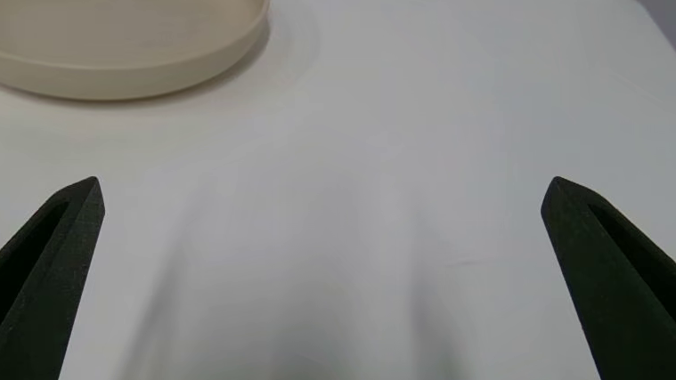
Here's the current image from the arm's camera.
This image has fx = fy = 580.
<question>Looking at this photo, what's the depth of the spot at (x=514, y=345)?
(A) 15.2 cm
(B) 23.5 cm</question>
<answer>(B)</answer>
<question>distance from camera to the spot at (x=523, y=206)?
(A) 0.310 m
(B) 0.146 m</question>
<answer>(A)</answer>
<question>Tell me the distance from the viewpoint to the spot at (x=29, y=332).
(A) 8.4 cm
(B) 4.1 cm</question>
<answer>(A)</answer>
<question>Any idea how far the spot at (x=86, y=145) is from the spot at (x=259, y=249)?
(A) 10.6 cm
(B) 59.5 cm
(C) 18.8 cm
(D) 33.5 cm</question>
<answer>(A)</answer>
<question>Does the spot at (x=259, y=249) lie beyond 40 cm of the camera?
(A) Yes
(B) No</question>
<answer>(B)</answer>
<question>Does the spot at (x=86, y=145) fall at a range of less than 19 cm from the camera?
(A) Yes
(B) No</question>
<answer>(B)</answer>
